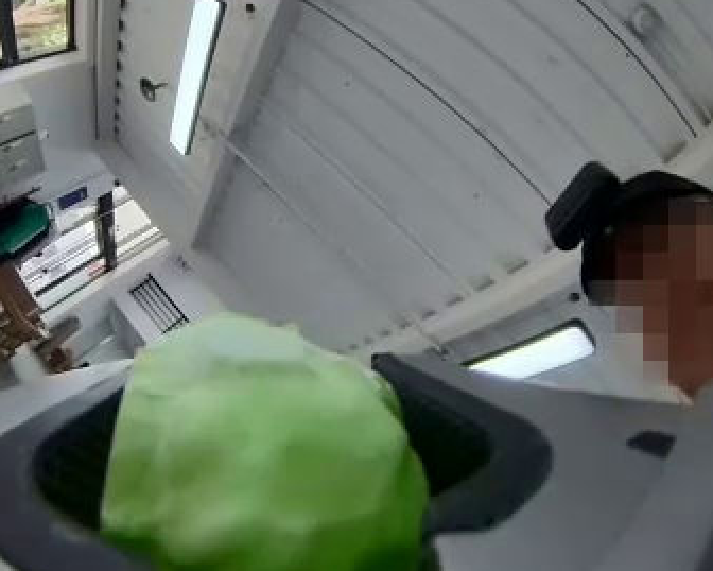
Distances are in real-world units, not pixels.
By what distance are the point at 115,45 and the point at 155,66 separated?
72.2cm

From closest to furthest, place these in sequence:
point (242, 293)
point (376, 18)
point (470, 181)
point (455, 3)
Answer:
1. point (455, 3)
2. point (376, 18)
3. point (470, 181)
4. point (242, 293)

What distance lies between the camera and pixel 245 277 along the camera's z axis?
3213 millimetres

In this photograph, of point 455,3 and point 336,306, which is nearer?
point 455,3

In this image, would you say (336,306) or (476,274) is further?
(336,306)

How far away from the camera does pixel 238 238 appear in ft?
9.343

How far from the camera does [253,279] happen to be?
3.139 meters

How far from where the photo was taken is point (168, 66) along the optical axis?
187.6cm

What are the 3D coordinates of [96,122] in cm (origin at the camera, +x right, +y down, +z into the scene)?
(-292.1, -179.6, 252.2)

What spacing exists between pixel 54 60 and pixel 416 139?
3.365m

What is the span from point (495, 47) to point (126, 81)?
3273 millimetres

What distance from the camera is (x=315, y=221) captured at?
2.287 meters

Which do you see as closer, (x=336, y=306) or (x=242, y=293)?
(x=336, y=306)

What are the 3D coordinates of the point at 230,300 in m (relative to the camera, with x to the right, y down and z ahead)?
(-1.300, 0.193, 3.228)

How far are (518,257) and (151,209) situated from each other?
11.065 feet

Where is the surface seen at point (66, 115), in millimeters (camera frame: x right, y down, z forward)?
(-2996, -1699, 2130)

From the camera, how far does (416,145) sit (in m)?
1.614

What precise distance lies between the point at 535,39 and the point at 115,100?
385.8 centimetres

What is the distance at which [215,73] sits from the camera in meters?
1.765

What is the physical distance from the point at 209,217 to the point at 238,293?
3.012 ft

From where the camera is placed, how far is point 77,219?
3.822 meters

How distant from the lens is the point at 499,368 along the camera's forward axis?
6.035 ft

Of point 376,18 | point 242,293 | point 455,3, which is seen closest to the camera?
point 455,3
